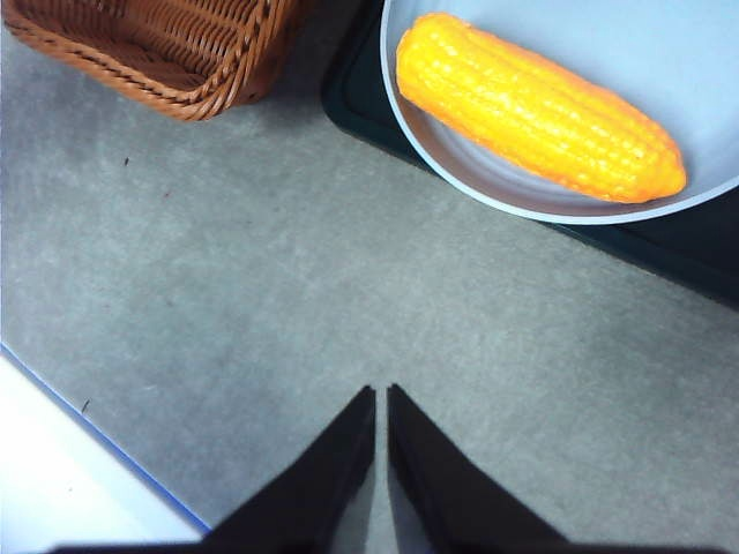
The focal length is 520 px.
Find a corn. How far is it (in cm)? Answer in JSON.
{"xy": [542, 106], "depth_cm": 21.2}
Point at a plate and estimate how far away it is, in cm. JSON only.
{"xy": [462, 173], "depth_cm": 24.3}
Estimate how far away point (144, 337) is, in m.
0.315
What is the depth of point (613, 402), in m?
0.228
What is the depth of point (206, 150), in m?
0.319
